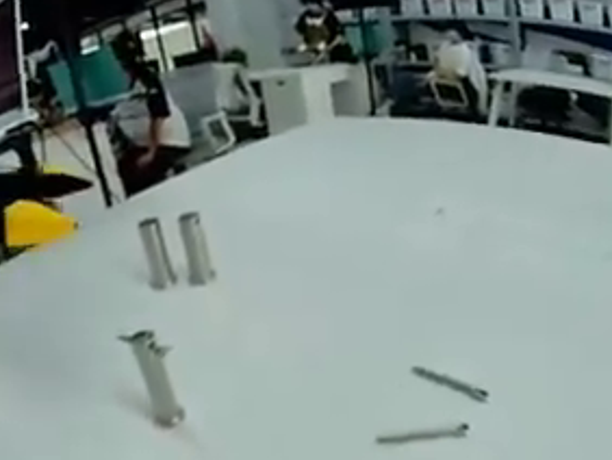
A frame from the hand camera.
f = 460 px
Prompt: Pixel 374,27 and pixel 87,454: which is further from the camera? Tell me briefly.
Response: Pixel 374,27 is farther.

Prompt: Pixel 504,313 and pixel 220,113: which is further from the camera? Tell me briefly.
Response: Pixel 220,113 is farther.

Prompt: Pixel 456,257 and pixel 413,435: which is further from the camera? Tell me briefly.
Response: Pixel 456,257 is farther.

